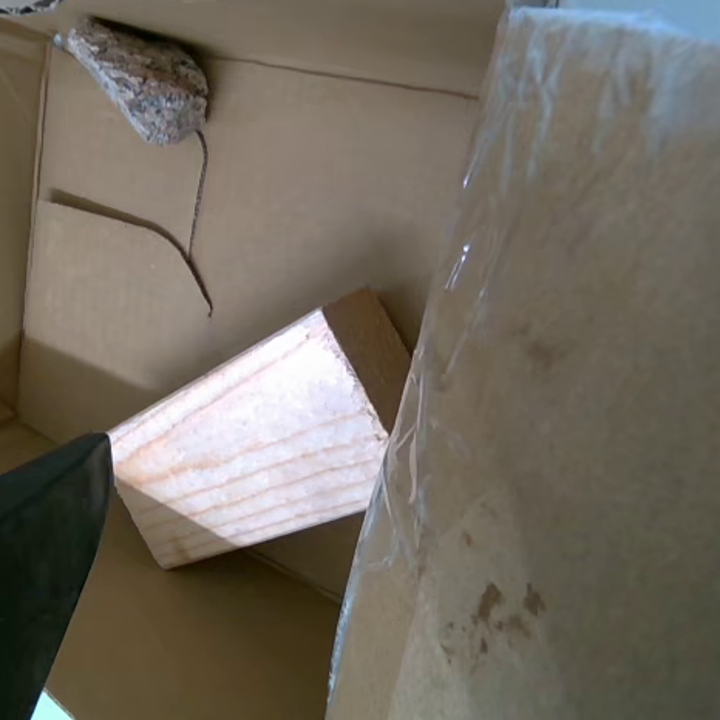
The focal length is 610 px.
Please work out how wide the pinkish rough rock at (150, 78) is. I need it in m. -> 0.046 m.
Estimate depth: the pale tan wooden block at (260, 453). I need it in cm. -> 20.0 cm.
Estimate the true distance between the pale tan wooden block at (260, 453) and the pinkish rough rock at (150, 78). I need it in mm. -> 131 mm.
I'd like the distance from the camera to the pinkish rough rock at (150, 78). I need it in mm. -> 202 mm.
